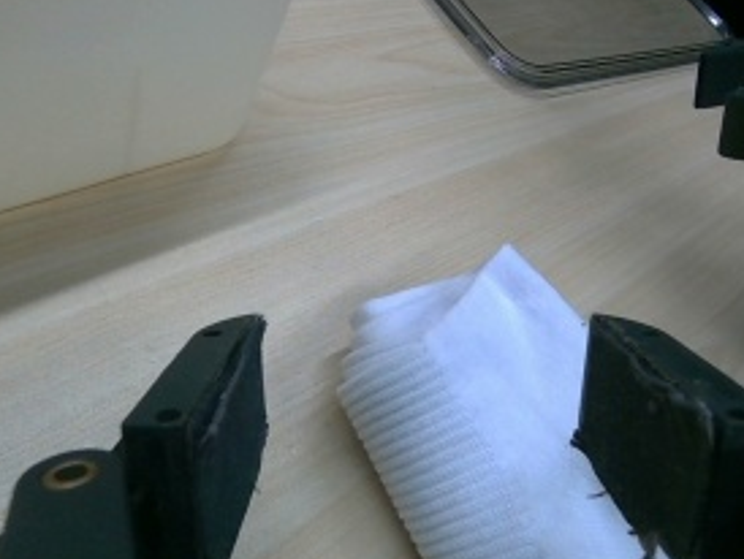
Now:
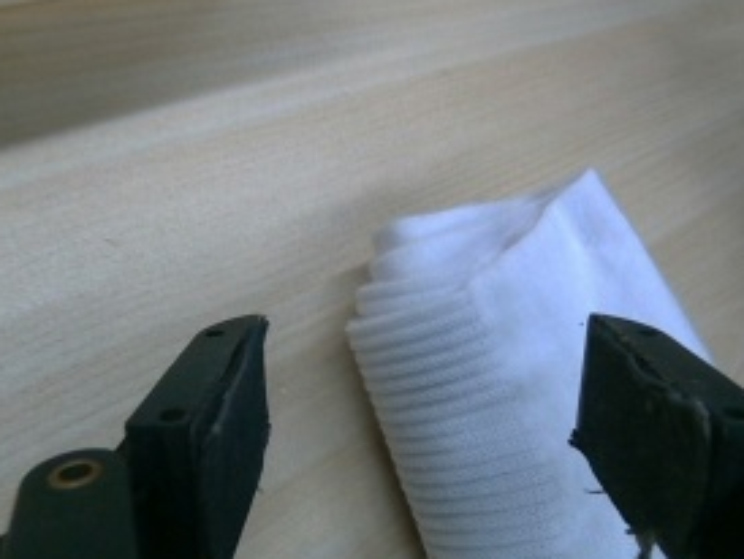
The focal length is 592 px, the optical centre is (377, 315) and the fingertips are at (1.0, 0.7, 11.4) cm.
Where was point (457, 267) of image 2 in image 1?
[415, 329]
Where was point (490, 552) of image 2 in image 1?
[474, 549]
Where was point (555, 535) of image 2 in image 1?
[529, 527]
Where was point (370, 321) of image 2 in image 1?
[353, 379]
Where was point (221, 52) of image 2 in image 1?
[221, 203]
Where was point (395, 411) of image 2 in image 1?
[381, 446]
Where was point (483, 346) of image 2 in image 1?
[442, 382]
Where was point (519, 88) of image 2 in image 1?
[458, 201]
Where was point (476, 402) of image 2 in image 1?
[443, 427]
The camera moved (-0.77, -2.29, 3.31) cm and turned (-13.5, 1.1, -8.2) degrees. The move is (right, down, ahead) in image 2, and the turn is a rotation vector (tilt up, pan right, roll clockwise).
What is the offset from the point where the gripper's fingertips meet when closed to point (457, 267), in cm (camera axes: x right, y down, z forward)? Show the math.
Match in image 1: (415, 329)
Lens distortion: small
Corrected for the turn = (415, 329) rotated by (13.5, -1.1, 8.2) degrees = (412, 193)
Shift in y = 193 - 267 = -74 px
Pixels from centre = 193 - 315 = -122 px
Depth = (focal length * move down - pixels from centre * move ahead) / shift = (592 * (-2.29) - (-122) * 3.31) / (-74) = (-1355.68 - (-403.82)) / (-74) = -951.86 / (-74) = 12.9 cm
Right of the camera = (x - centre x) * depth / focal length = (457 - 377) * 12.9 / 592 = 1.7 cm
Down from the camera = (y - centre y) * depth / focal length = (267 - 315) * 12.9 / 592 = -1.0 cm
Offset = (right, down, depth) - fingertips = (1.7, -1.0, 12.9) - (1.0, 0.7, 11.4) = (0.7, -1.7, 1.5) cm
Between the fingers? no
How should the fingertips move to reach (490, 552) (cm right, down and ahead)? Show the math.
Match in image 1: (474, 549)
Lens distortion: small
Corrected for the turn = (474, 549) rotated by (13.5, -1.1, 8.2) degrees = (434, 409)
Shift in y = 409 - 552 = -143 px
Pixels from centre = 409 - 315 = 94 px
Depth = (focal length * move down - pixels from centre * move ahead) / shift = (592 * (-2.29) - 94 * 3.31) / (-143) = (-1355.68 - 311.14) / (-143) = -1666.82 / (-143) = 11.7 cm
Right of the camera = (x - centre x) * depth / focal length = (490 - 377) * 11.7 / 592 = 2.2 cm
Down from the camera = (y - centre y) * depth / focal length = (552 - 315) * 11.7 / 592 = 4.7 cm
Offset = (right, down, depth) - fingertips = (2.2, 4.7, 11.7) - (1.0, 0.7, 11.4) = (1.2, 4.0, 0.3) cm
Between the fingers? no
